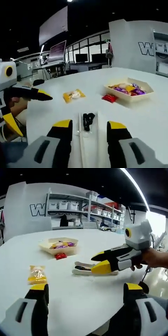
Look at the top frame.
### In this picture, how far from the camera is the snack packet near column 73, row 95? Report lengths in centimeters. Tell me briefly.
25.1 cm, roughly.

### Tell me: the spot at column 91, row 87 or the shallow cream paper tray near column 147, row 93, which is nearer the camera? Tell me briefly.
The shallow cream paper tray near column 147, row 93 sits closer.

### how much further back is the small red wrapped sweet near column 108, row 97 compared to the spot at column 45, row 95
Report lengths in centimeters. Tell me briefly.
Approximately 3.9 cm.

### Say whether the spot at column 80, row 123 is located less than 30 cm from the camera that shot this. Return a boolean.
true

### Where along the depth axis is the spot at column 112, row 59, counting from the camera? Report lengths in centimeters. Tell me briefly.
Estimated at 256.4 cm.

